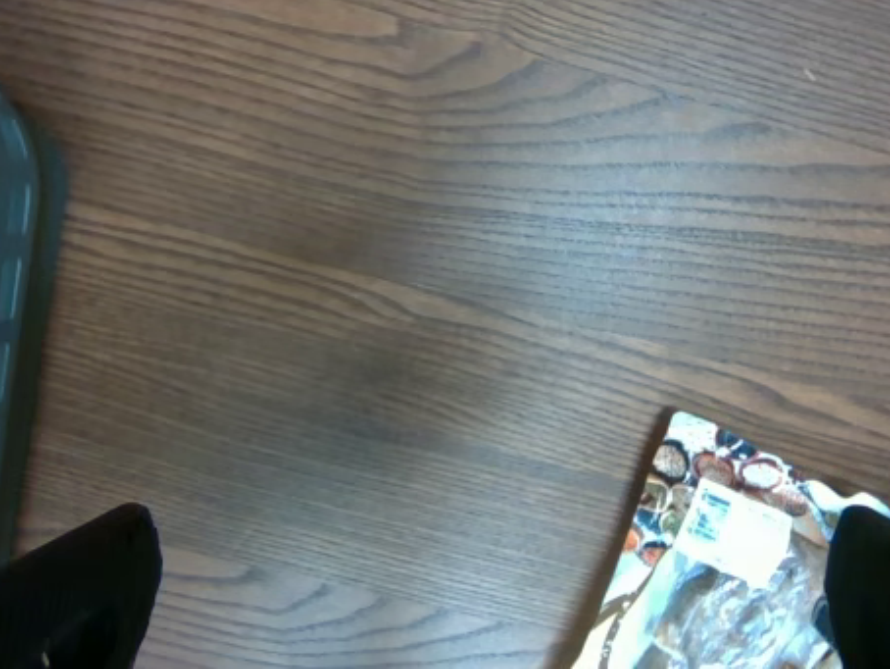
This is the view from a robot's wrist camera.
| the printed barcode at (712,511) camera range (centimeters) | 34 |
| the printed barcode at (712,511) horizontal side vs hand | right |
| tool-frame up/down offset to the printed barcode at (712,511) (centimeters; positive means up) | -17 |
